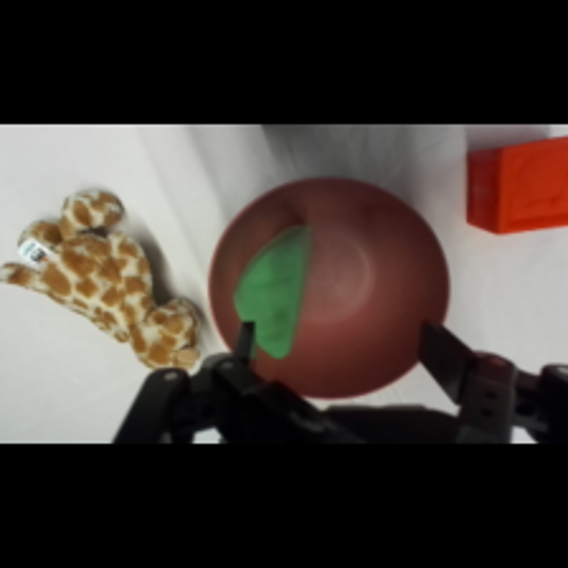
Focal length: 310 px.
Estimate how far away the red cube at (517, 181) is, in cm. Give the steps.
Actual size ≈ 5.4 cm
Opposite edges: (517, 145), (517, 232)
Size in pixels = 232 − 145 = 87 px
Distance from the camera = focal length × actual size / size in pixels = 310 × 5.4 / 87 = 19.2 cm
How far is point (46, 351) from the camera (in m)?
0.36
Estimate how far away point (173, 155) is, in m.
0.27
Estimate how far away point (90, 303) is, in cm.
26.4
